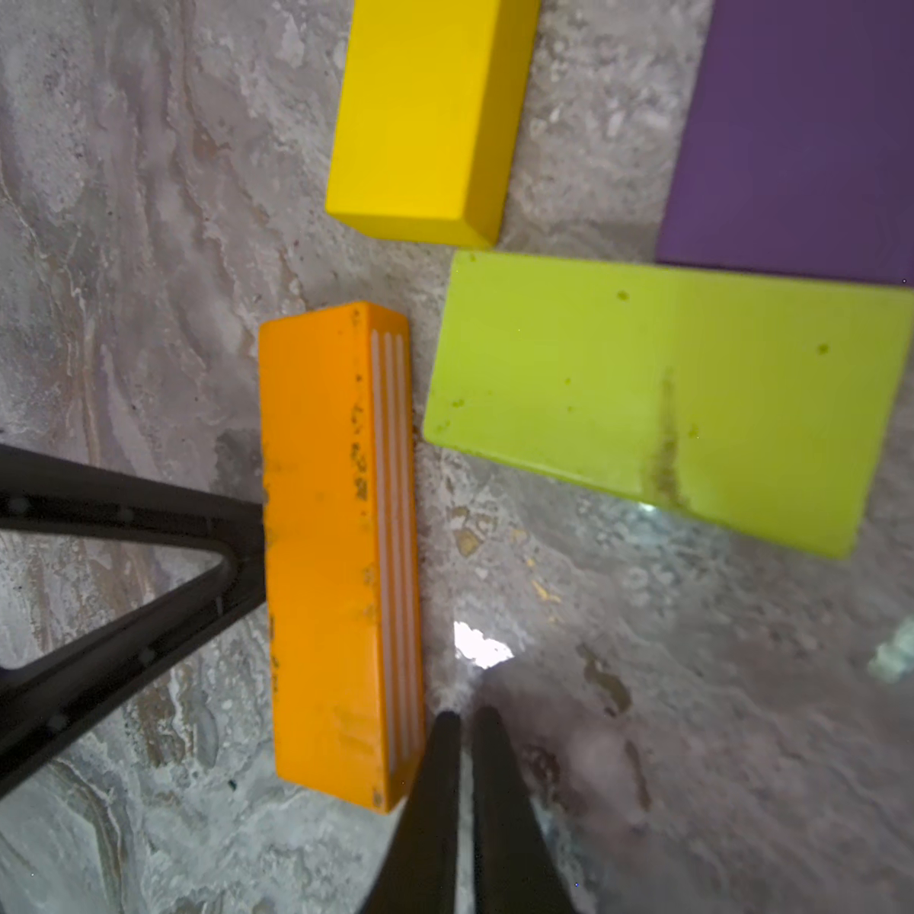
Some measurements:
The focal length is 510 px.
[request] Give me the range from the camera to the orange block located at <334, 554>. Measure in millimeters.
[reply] 96
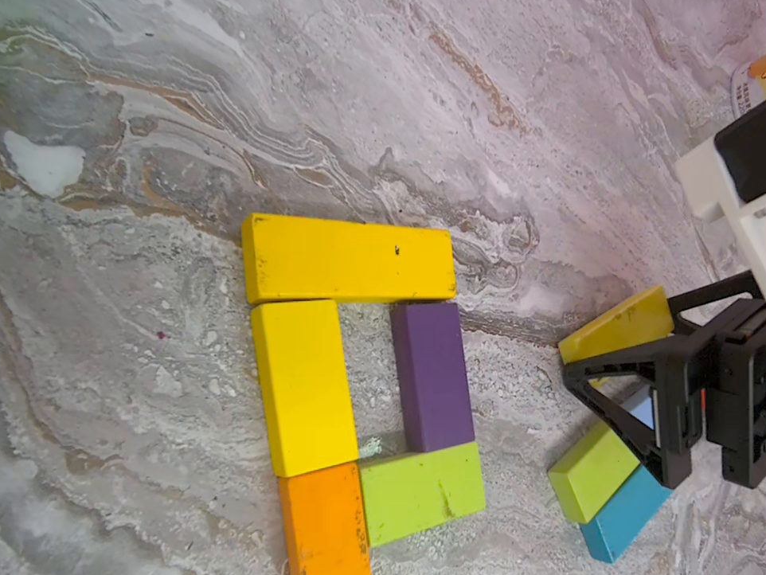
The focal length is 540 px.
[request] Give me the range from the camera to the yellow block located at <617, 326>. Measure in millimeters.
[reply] 313
